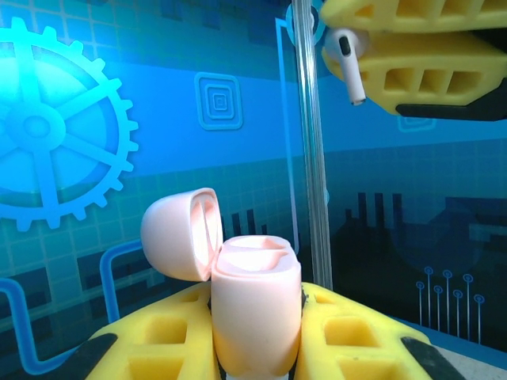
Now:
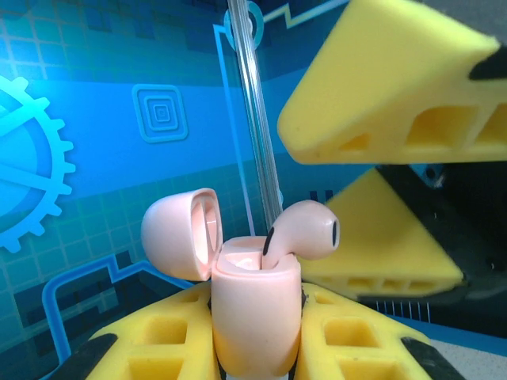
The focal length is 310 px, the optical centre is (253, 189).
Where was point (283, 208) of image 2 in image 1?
[328, 207]
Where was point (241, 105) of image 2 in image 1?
[295, 100]
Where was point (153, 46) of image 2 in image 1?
[217, 36]
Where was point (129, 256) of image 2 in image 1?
hidden
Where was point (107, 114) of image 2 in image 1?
[170, 98]
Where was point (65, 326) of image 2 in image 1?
[117, 295]
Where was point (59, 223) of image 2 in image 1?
[119, 198]
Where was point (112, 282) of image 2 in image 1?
hidden
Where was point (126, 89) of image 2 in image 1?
[189, 77]
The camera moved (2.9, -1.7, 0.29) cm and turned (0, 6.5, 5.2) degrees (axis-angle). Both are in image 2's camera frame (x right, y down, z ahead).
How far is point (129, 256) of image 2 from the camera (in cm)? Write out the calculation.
Same point in image 1: hidden, so can't triangulate
Depth by eye: about 56.1 cm
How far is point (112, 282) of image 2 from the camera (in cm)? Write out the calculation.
Same point in image 1: hidden, so can't triangulate
Depth by eye: about 53.6 cm
